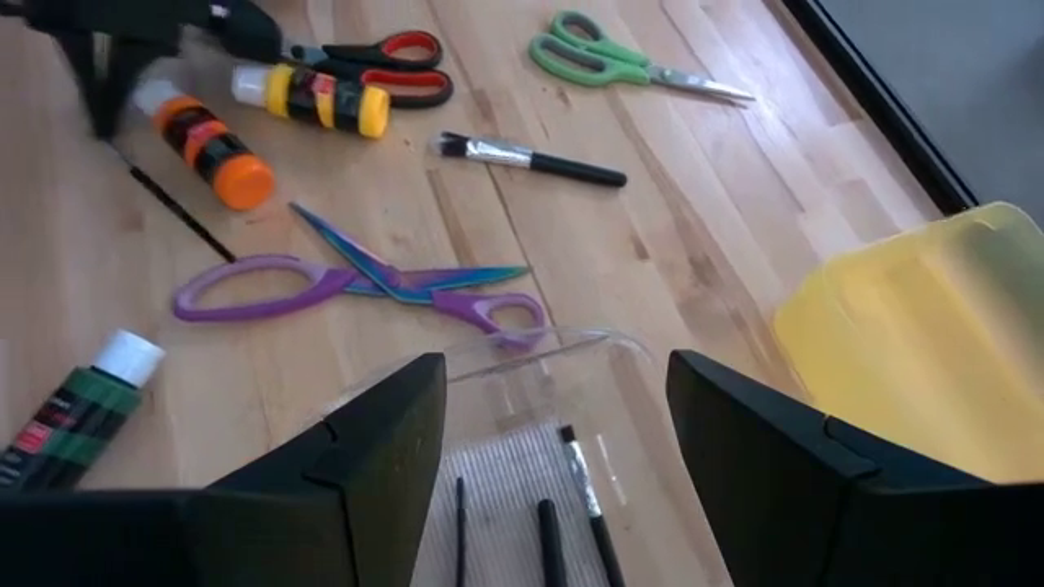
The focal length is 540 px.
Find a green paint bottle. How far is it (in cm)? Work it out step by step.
Pixel: (49, 457)
Edges: (51, 396), (108, 442)
Span in the image = √((108 - 51)² + (442 - 396)²) = 73 px
Physical span ≈ 3.3 cm
Distance from the camera = focal length · physical span / span in the image = 540 · 3.3 / 73 = 24.4 cm
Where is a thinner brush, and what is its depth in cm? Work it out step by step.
Pixel: (480, 149)
Edges: (435, 141), (625, 176)
Span in the image = √((625 - 435)² + (176 - 141)²) = 193 px
Physical span ≈ 14.0 cm
Distance from the camera = focal length · physical span / span in the image = 540 · 14.0 / 193 = 39.2 cm
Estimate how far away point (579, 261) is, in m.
0.366
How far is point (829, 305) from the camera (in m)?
0.319
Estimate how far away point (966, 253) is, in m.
0.411
